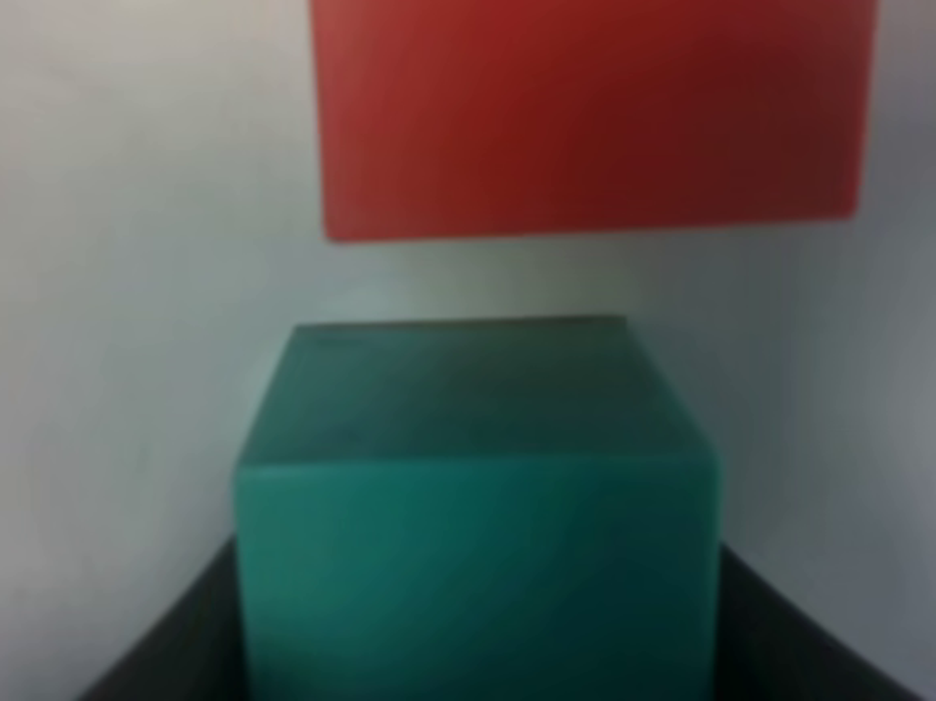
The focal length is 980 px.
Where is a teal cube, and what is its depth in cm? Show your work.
Position in the image: (476, 506)
Endpoints: (236, 509), (717, 509)
Size in the image = 717 - 236 = 481 px
Real size: about 4.3 cm
Distance from the camera = focal length * real size / size in the image = 980 * 4.3 / 481 = 8.8 cm
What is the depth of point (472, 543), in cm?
8.8
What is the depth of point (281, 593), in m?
0.089
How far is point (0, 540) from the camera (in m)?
0.117
